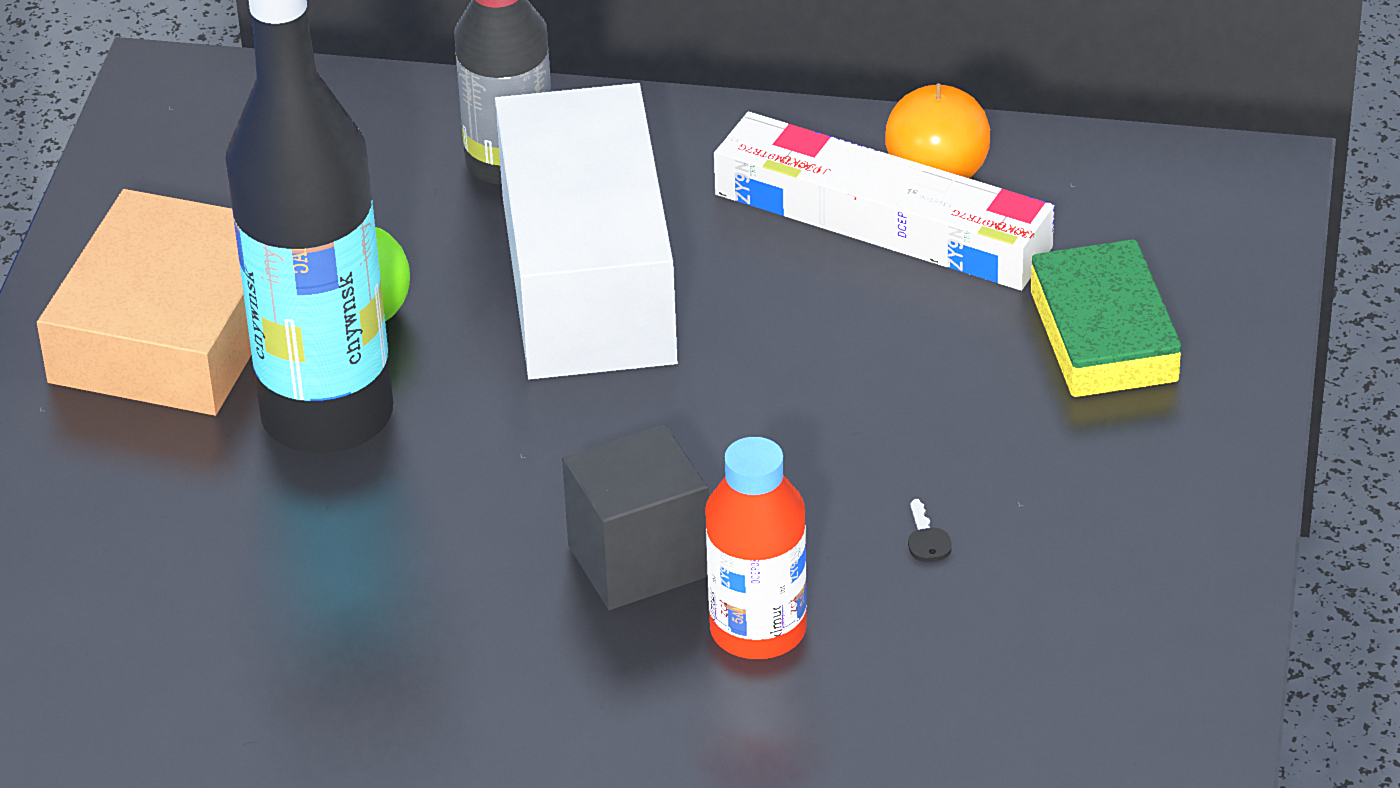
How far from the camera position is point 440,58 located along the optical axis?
2927 mm

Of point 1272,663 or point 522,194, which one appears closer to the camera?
point 1272,663

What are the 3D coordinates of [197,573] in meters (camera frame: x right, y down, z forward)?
(-0.274, 0.098, 2.240)

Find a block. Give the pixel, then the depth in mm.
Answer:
(636, 516), 2173 mm

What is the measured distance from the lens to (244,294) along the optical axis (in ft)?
7.429

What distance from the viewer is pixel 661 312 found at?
2.328 m

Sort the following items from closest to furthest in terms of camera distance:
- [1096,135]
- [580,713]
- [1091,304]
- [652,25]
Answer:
[580,713] → [1091,304] → [1096,135] → [652,25]

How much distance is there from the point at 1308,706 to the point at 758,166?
75.8cm

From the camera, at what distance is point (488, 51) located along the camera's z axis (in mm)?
2418

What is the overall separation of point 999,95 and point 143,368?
2.544 feet

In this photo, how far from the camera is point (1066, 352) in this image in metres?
2.323

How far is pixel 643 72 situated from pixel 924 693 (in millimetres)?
854

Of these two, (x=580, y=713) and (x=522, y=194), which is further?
(x=522, y=194)

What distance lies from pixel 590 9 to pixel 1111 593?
2.692ft

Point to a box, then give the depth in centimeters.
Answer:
(883, 199), 240.9 centimeters

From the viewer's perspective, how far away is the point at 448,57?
292.5 cm

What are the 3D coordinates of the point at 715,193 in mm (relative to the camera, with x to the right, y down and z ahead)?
(9, -120, 2468)

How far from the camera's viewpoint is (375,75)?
8.419 feet

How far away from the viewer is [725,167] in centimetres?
245.0
